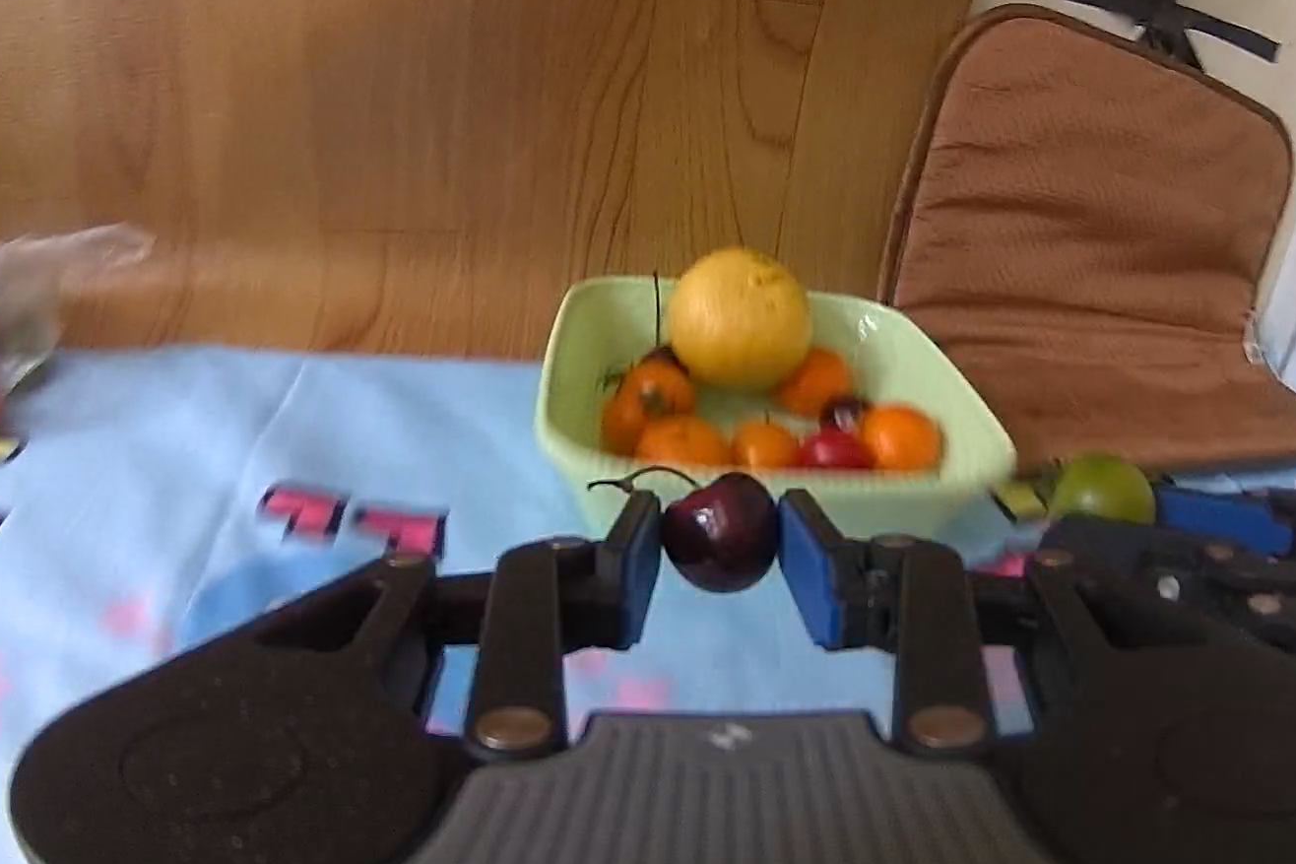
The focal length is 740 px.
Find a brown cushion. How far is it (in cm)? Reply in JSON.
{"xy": [1096, 242], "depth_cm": 46.3}
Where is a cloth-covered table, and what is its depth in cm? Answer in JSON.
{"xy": [170, 449], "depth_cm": 25.5}
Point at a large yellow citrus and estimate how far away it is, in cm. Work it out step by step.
Position in the image: (739, 316)
Endpoints: (666, 311), (812, 328)
Size in the image = √((812 - 666)² + (328 - 311)²) = 147 px
Actual size ≈ 6.7 cm
Distance from the camera = focal length × actual size / size in the image = 740 × 6.7 / 147 = 33.7 cm
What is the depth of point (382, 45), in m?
0.33
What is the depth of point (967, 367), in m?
0.43
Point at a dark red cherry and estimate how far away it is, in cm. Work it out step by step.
Position in the image: (719, 538)
Endpoints: (673, 565), (777, 510)
Size in the image = √((777 - 673)² + (565 - 510)²) = 118 px
Actual size ≈ 2.4 cm
Distance from the camera = focal length × actual size / size in the image = 740 × 2.4 / 118 = 15.1 cm
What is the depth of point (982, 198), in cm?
43.1
